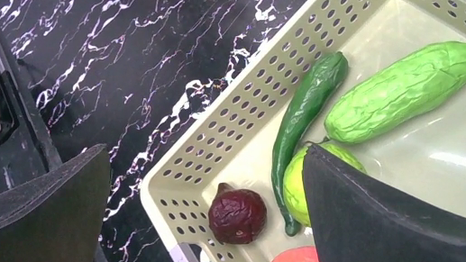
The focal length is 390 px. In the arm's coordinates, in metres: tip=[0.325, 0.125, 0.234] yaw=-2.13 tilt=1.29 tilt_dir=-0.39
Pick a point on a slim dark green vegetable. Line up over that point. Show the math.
Slim dark green vegetable: at (323, 79)
Where the gripper would land: (337, 204)
Gap right in the picture ≈ 0.007 m (as if seen from straight overhead; perspective puts the point's pixel left of the landing spot)
Gap up in the picture ≈ 0.100 m
Picture right, in the arm's axes = (cos(yaw), sin(yaw)) = (cos(-2.13), sin(-2.13)) = (-0.531, -0.848)
Picture up, in the arm's axes = (-sin(yaw), cos(yaw)) = (0.848, -0.531)
Move = gap right × picture right + gap up × picture up = 0.007 × (-0.531, -0.848) + 0.100 × (0.848, -0.531) = (0.081, -0.059) m
Goal = tip + move = (0.325, 0.125) + (0.081, -0.059) = (0.406, 0.066) m
Distance to move = √(0.081² + (-0.059)²) = 0.100 m
Lined up already (within 0.02 m)? 0.100 ≥ 0.02, so no
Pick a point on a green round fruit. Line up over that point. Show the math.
Green round fruit: at (293, 173)
Where the gripper would land: (337, 204)
Gap right in the picture ≈ -0.018 m
Gap up in the picture ≈ 0.019 m
Picture right, in the arm's axes = (cos(yaw), sin(yaw)) = (cos(-2.13), sin(-2.13)) = (-0.531, -0.848)
Picture up, in the arm's axes = (-sin(yaw), cos(yaw)) = (0.848, -0.531)
Move = gap right × picture right + gap up × picture up = -0.018 × (-0.531, -0.848) + 0.019 × (0.848, -0.531) = (0.026, 0.005) m
Goal = tip + move = (0.325, 0.125) + (0.026, 0.005) = (0.351, 0.130) m
Distance to move = √(0.026² + 0.005²) = 0.026 m
Lined up already (within 0.02 m)? 0.026 ≥ 0.02, so no
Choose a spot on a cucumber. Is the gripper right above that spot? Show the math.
Cucumber: at (405, 92)
Where the gripper would land: (337, 204)
Gap right in the picture ≈ 0.068 m
Gap up in the picture ≈ 0.071 m
Picture right, in the arm's axes = (cos(yaw), sin(yaw)) = (cos(-2.13), sin(-2.13)) = (-0.531, -0.848)
Picture up, in the arm's axes = (-sin(yaw), cos(yaw)) = (0.848, -0.531)
Move = gap right × picture right + gap up × picture up = 0.068 × (-0.531, -0.848) + 0.071 × (0.848, -0.531) = (0.024, -0.095) m
Goal = tip + move = (0.325, 0.125) + (0.024, -0.095) = (0.349, 0.030) m
Distance to move = √(0.024² + (-0.095)²) = 0.098 m
Lined up (within 0.02 m)? 0.098 ≥ 0.02, so no
